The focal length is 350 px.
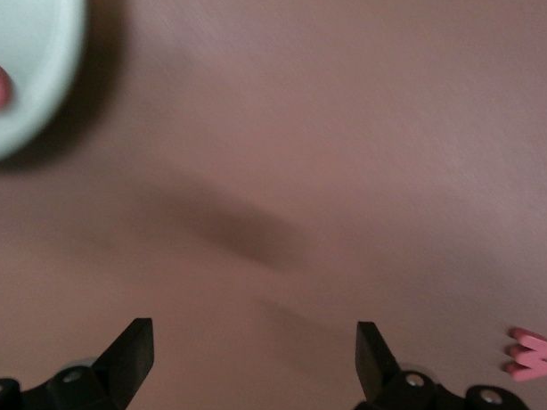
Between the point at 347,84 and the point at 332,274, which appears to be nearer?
the point at 347,84

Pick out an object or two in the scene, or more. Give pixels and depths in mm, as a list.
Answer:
- pale green plate (39, 70): 202 mm

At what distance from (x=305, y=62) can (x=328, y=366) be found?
0.204 m

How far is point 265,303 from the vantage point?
0.773 feet

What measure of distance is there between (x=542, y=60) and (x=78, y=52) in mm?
262

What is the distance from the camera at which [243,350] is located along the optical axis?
246 millimetres

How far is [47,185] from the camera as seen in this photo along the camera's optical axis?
0.740 feet

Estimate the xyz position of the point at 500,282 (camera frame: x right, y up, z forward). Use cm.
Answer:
(14.7, -5.0, 22.0)

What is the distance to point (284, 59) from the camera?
0.645ft

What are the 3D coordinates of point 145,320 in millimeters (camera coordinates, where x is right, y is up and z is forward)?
(-54, -49, 145)

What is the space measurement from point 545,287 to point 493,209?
65mm

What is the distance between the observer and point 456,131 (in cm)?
19.9

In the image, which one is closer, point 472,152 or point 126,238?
point 472,152

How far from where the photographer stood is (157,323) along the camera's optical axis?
0.245m

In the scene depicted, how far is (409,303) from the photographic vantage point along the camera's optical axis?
22.8 centimetres

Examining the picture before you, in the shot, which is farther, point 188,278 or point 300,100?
point 188,278

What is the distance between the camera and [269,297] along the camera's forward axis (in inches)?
9.22

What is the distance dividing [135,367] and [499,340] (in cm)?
23.0
